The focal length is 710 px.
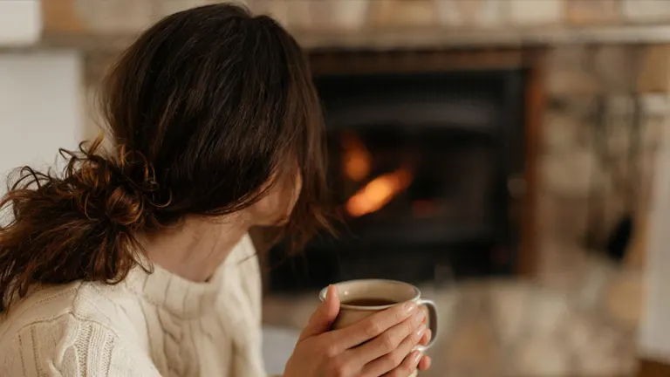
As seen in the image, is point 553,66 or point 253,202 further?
point 553,66

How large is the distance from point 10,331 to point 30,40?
33.1 inches

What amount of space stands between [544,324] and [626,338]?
250 mm

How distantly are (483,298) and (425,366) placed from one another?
135 centimetres

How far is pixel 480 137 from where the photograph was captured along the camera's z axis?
1.93m

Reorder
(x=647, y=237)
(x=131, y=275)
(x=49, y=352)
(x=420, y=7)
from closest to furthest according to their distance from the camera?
1. (x=49, y=352)
2. (x=131, y=275)
3. (x=420, y=7)
4. (x=647, y=237)

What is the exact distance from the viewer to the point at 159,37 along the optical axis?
2.61 feet

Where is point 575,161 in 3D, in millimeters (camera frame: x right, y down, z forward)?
(671, -77, 1980)

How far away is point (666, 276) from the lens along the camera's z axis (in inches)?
73.2

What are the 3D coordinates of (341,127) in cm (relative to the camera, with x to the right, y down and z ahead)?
(2, -16, 190)

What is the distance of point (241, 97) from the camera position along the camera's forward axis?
76 centimetres

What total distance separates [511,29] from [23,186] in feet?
4.04

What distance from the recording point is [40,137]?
144 centimetres

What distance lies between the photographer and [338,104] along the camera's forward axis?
6.16 feet

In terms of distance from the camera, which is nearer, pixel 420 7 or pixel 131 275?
pixel 131 275

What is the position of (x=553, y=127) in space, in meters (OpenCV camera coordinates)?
(0.60, -0.17, 1.96)

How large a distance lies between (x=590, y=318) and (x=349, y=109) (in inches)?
36.7

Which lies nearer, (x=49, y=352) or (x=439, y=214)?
(x=49, y=352)

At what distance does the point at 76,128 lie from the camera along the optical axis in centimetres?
173

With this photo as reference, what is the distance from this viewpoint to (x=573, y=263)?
2025 millimetres

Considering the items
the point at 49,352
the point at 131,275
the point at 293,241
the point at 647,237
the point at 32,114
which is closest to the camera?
the point at 49,352

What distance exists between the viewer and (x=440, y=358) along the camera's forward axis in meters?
2.06

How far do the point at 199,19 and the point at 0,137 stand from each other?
0.64 meters
